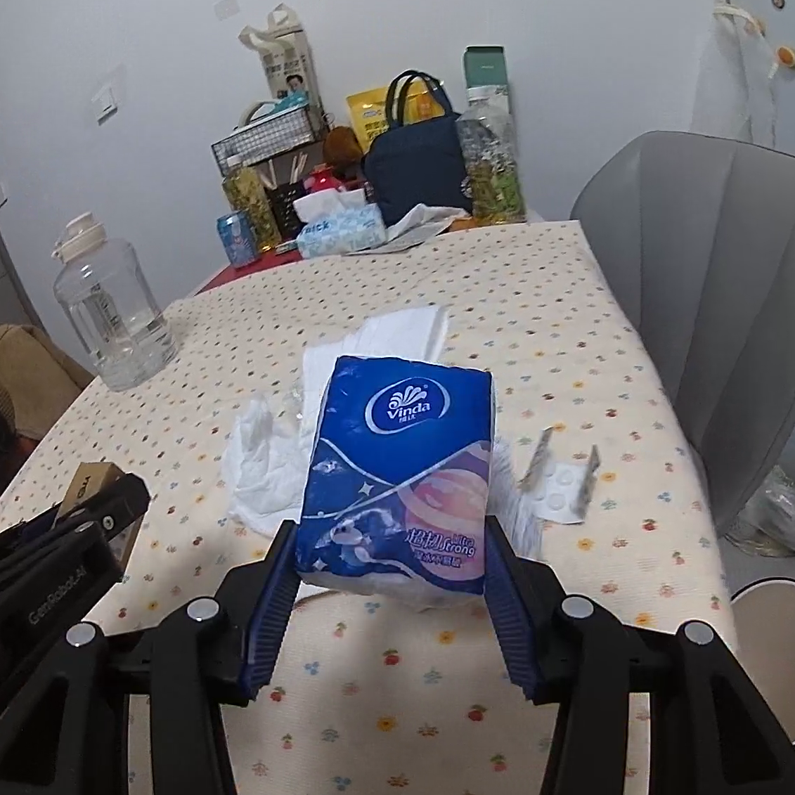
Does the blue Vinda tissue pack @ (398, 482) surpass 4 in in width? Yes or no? No.
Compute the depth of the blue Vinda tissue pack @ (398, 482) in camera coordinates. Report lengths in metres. Maybe 0.115 m.
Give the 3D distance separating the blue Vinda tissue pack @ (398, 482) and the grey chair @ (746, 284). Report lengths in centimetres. About 58.4 cm apart.
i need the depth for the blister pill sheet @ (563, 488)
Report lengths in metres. Maybe 0.222 m.
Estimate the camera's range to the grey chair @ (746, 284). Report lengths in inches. The grey chair @ (746, 284) sits about 15.8 in away.
